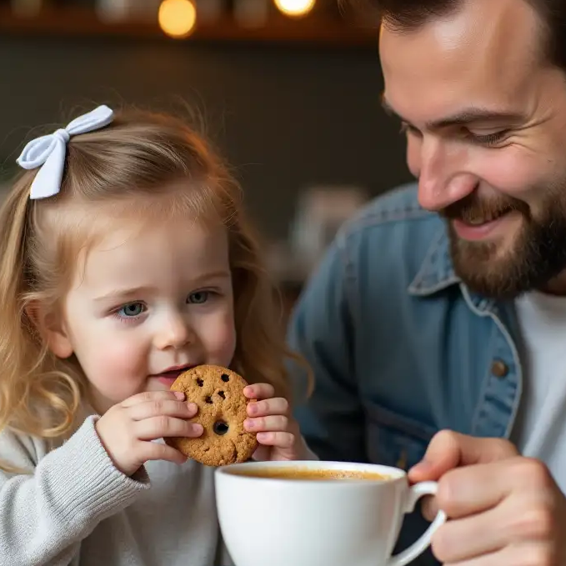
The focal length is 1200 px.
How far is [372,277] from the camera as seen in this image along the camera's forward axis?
184 cm

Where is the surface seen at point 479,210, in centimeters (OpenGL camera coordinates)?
(25, 9, -154)

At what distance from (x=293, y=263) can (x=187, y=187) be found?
261 cm

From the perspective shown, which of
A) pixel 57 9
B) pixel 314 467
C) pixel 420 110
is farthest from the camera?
pixel 57 9

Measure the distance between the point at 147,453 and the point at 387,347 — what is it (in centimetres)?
68

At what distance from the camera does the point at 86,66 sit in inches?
167

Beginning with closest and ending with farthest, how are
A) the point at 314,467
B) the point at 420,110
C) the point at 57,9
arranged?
the point at 314,467 → the point at 420,110 → the point at 57,9

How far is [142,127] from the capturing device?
151 cm

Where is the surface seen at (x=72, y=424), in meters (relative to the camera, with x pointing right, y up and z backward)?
(-0.25, -0.17, -1.42)

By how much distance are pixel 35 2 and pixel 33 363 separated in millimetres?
2797

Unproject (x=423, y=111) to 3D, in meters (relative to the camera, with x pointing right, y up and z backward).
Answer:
(0.17, 0.21, -1.46)

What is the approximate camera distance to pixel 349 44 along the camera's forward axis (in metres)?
4.24

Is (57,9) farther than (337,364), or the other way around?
(57,9)

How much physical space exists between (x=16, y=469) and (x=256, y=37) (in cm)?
298

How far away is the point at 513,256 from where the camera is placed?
5.04 ft

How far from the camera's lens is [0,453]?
1374 mm

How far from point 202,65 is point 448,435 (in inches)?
136

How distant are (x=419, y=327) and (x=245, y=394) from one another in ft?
1.93

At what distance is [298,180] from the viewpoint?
4382 millimetres

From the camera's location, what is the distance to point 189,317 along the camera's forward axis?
1.39 metres

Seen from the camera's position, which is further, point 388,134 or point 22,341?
point 388,134

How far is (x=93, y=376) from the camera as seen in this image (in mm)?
1382

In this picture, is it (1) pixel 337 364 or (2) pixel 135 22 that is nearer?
(1) pixel 337 364
